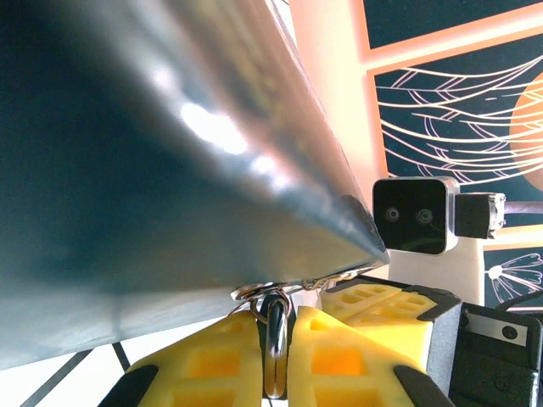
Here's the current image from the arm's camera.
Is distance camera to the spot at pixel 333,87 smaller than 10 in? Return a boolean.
False
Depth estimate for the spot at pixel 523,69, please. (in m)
0.508
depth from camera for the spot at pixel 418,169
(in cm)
59.9
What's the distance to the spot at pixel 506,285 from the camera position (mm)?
628
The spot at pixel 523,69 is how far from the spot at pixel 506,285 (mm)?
384
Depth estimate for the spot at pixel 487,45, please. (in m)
0.511
